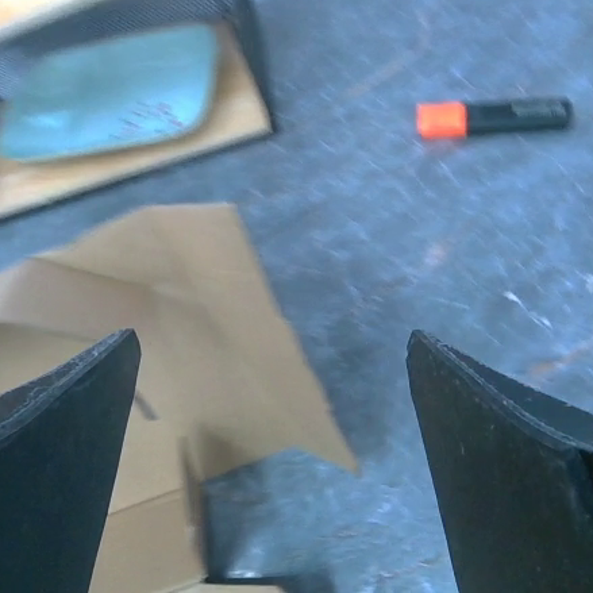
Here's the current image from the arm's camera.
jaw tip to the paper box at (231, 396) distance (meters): 0.173
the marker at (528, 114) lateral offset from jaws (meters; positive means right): +0.182
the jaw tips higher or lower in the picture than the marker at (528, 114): lower
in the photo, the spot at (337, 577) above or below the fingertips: below
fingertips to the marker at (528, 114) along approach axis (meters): 0.246
